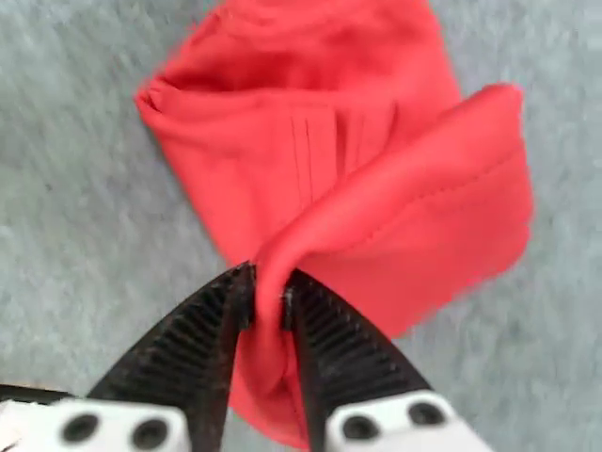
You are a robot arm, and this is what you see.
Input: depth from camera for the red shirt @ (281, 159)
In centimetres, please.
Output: Looks like 18.4 cm.
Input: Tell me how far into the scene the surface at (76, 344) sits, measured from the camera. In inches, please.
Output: Estimated at 9.5 in.
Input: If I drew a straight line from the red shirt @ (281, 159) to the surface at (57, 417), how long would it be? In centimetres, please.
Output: ~13.1 cm
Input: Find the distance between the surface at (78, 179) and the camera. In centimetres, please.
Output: Around 20.4 cm.
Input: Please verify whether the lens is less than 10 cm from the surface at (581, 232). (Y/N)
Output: N
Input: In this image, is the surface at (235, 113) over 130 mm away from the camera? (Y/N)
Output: Y
